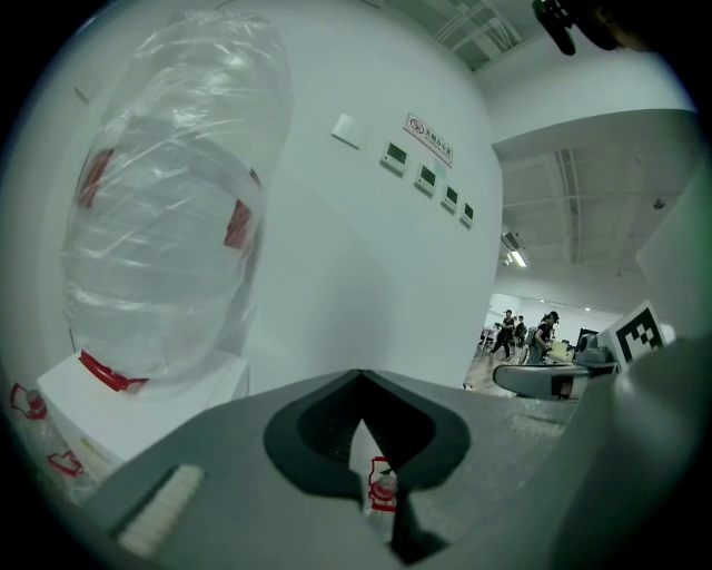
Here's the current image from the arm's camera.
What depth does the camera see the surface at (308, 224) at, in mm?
356 millimetres
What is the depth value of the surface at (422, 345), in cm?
55.4 centimetres
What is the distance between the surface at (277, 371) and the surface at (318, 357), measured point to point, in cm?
10.7 centimetres
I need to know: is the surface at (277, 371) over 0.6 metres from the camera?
nope
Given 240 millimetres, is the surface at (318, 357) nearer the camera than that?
nope
